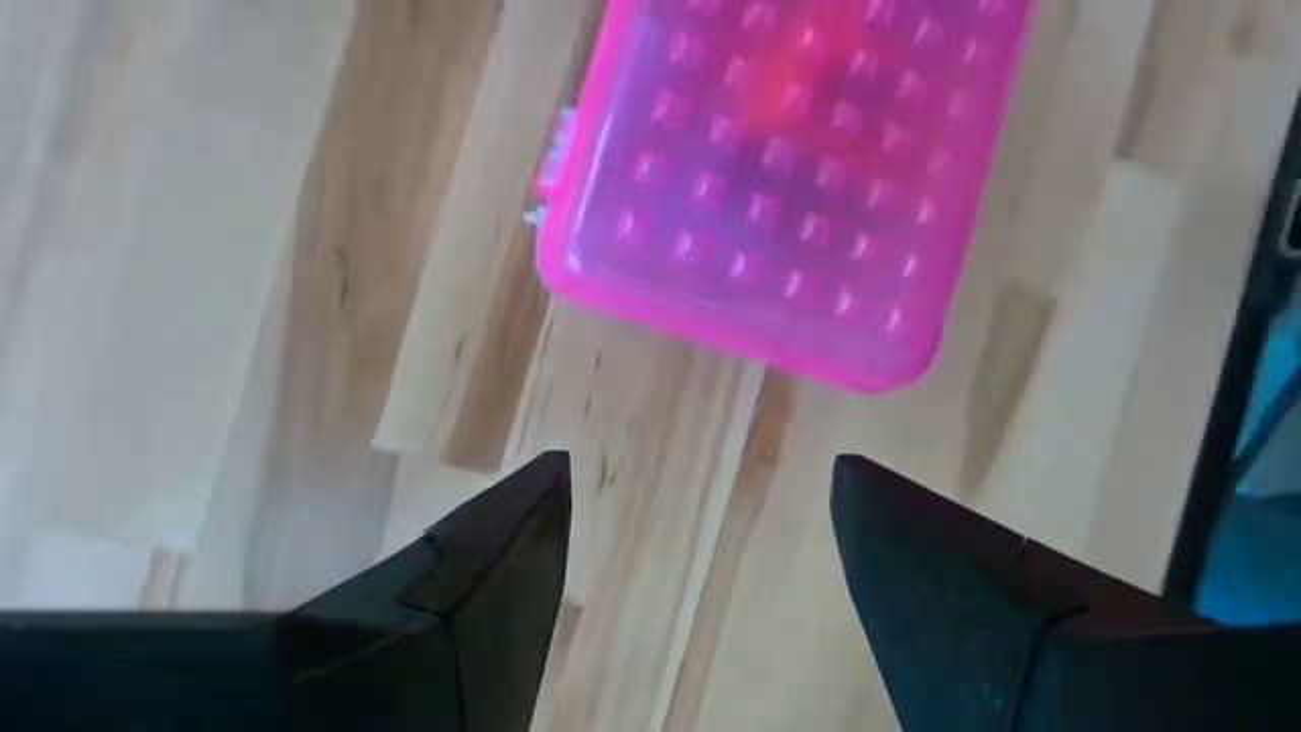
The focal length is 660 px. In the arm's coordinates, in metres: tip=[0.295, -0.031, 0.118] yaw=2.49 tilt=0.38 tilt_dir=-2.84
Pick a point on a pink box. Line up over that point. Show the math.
Pink box: at (765, 175)
Spot straight below the gripper: (598, 408)
Offset right in the image ≈ 0.035 m
Offset up in the image ≈ 0.069 m
Image right, in the arm's axes = (cos(yaw), sin(yaw)) = (cos(2.49), sin(2.49)) = (-0.795, 0.606)
Image up, in the arm's axes = (-sin(yaw), cos(yaw)) = (-0.606, -0.795)
Move = offset right · image right + offset up · image up = 0.035 · (-0.795, 0.606) + 0.069 · (-0.606, -0.795) = (-0.070, -0.034) m
Goal = tip + move = (0.295, -0.031) + (-0.070, -0.034) = (0.225, -0.065) m
Length of the move = √((-0.070)² + (-0.034)²) = 0.078 m
Lined up already (within 0.02 m)? 0.078 ≥ 0.02, so no
